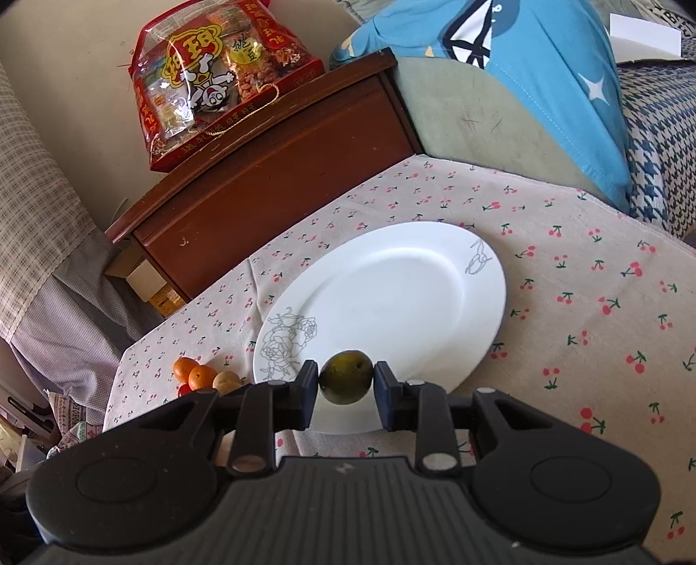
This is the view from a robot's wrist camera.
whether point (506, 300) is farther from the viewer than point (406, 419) Yes.
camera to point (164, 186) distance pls 14.9 inches.
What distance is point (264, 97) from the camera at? 20.3 inches.
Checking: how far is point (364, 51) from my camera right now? 16.1 inches.
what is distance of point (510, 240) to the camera 9.2 inches.
